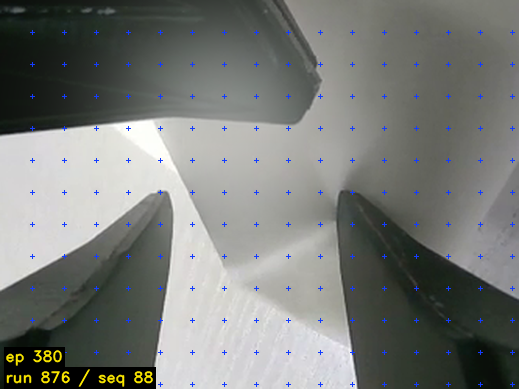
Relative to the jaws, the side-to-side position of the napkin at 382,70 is 3 cm to the right.
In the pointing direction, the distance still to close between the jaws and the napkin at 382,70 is 3 cm.
